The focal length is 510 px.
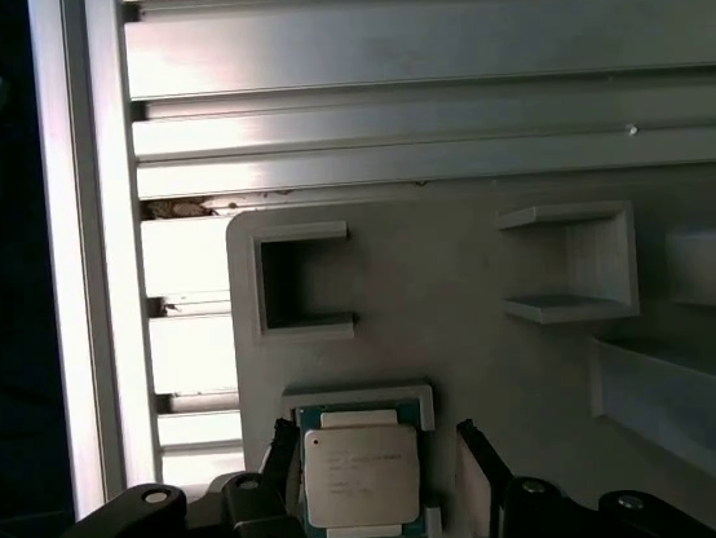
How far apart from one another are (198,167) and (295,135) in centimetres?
4.2

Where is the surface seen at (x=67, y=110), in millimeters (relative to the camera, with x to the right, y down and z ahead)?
(-117, -64, 204)

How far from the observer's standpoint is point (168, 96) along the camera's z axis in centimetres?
20.6

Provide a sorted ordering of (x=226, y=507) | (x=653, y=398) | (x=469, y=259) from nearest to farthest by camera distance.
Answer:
(x=226, y=507), (x=653, y=398), (x=469, y=259)

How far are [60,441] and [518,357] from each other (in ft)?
3.686

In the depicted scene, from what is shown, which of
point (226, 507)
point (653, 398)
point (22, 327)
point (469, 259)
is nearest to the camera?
point (226, 507)

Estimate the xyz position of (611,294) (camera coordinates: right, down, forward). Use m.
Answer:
(0.087, 0.009, 0.175)

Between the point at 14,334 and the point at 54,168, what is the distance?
1022 millimetres

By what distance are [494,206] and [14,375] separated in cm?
114.8

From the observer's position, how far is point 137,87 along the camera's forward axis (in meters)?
0.206

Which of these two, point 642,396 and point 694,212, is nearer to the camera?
point 642,396

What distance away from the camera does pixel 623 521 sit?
3.60 inches

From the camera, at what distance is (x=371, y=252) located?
0.671ft

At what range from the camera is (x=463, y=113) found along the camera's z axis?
0.210 m

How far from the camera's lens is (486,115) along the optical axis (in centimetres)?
21.0

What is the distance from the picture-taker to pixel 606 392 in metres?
0.199

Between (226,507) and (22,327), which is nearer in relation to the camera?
(226,507)

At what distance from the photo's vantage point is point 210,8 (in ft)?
0.680

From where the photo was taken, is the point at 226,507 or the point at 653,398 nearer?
the point at 226,507

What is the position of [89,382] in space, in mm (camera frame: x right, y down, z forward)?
(-110, 46, 206)

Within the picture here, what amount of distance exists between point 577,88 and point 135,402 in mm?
223

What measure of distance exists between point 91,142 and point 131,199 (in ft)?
0.094

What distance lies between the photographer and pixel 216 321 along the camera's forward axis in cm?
20.8
